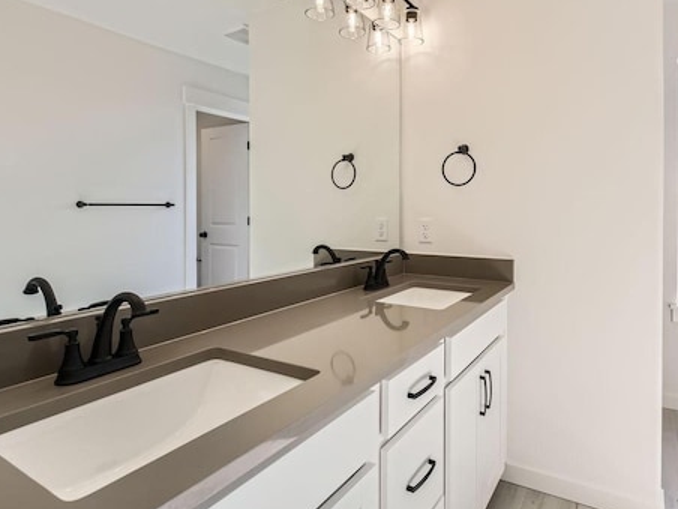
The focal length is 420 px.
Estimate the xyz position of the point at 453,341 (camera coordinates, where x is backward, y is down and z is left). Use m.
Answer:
(-1.27, 0.26, -0.36)

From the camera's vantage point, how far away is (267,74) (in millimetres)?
1444

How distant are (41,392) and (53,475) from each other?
0.17m

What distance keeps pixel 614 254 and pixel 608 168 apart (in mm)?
355

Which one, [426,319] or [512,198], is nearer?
[426,319]

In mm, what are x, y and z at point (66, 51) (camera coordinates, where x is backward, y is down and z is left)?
(-946, -436, 573)

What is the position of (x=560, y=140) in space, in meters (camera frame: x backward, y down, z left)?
(-1.68, -0.49, -0.96)

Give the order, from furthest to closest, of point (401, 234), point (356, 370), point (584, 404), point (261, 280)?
point (401, 234), point (584, 404), point (261, 280), point (356, 370)

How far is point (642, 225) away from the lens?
1538 millimetres

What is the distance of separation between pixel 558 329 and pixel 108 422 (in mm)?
1652

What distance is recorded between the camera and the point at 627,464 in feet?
5.37

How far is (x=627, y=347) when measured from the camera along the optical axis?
1607 mm

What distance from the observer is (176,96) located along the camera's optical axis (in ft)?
3.81

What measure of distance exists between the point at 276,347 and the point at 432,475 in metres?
0.57

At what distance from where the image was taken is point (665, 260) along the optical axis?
2.46 meters

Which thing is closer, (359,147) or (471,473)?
(471,473)

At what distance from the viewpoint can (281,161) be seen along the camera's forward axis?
1.54 meters

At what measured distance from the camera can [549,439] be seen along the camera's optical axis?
1810mm

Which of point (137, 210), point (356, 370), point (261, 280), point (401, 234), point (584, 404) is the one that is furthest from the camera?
point (401, 234)

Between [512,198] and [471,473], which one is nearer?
[471,473]

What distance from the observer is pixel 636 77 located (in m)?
1.50

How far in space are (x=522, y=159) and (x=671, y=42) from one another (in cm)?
162

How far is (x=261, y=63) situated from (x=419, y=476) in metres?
1.33
